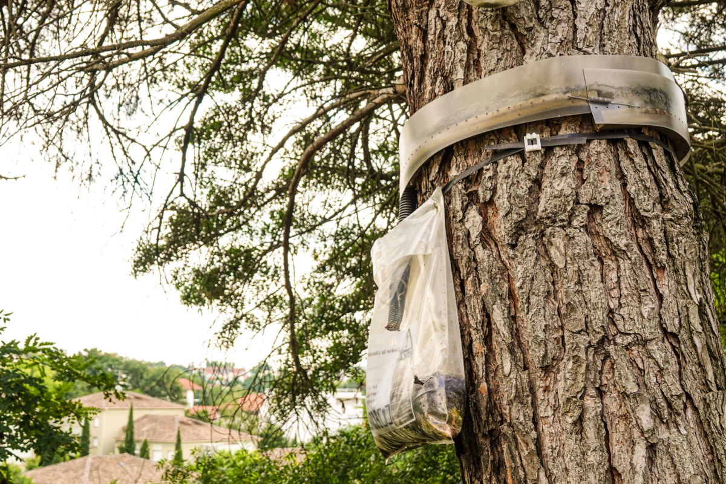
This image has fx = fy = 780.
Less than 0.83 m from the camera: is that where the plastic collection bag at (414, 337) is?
no
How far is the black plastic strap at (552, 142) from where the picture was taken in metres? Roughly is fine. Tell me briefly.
1.4 m.
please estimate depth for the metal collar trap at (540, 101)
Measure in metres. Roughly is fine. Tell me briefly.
It's 1.4 m away.
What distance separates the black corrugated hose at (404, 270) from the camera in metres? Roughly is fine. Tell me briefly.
Depth: 1.6 m.
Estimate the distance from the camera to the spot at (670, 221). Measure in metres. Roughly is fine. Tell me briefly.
Approximately 1.4 m.
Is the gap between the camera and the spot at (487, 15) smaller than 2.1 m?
yes
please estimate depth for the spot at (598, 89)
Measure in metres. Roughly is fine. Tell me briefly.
I'd say 1.4 m.
